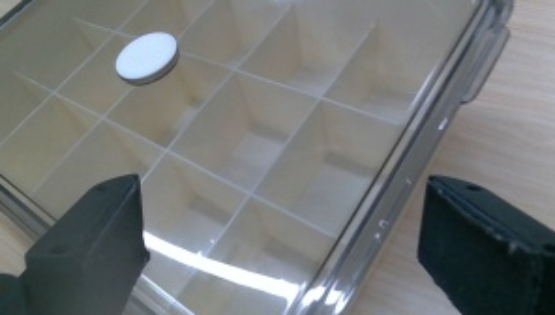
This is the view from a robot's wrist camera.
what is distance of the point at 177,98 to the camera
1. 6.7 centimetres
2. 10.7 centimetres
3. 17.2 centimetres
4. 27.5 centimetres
4. 27.5 centimetres
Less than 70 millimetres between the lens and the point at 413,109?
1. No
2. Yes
1. No
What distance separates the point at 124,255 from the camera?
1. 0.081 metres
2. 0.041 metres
1. 0.081 metres
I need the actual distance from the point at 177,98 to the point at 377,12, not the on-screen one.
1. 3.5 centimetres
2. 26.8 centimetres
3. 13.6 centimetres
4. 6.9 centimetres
3. 13.6 centimetres
